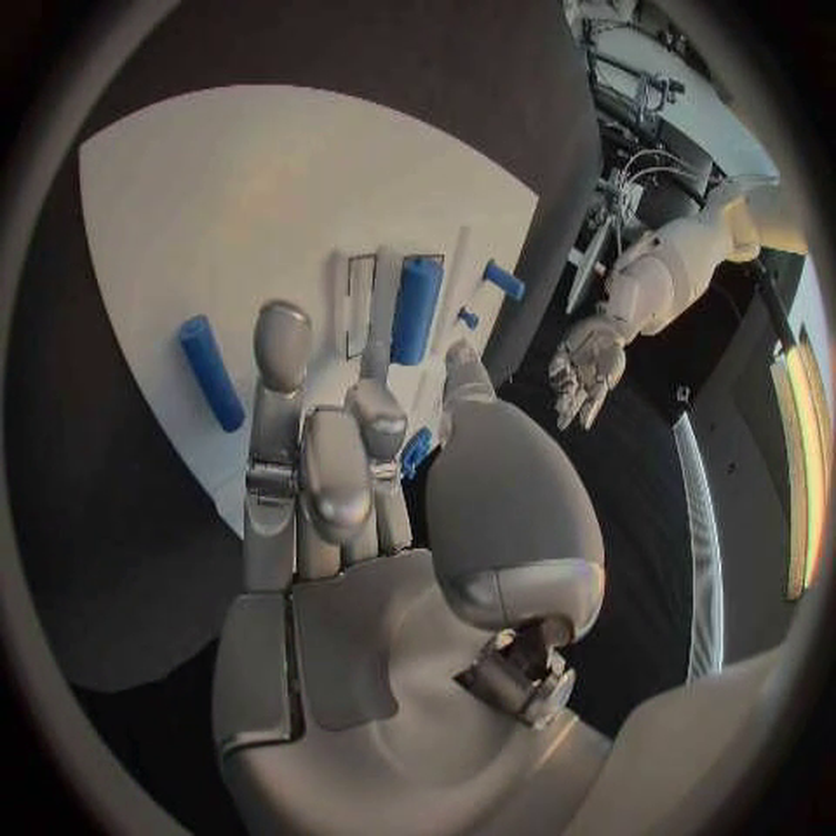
What does the blue cylinder at (422, 277) measure across, in inches? Digits only. Answer: 1.0
Depth reading at the blue cylinder at (422, 277), in inches? Digits only. Answer: 5.3
